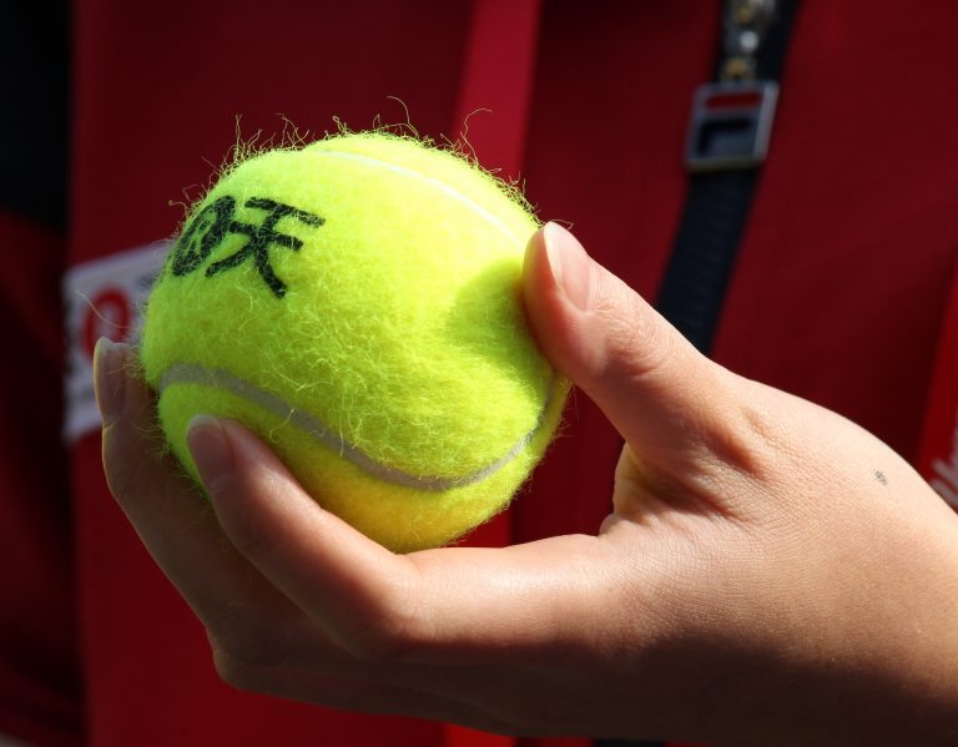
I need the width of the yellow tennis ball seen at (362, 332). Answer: 66 millimeters
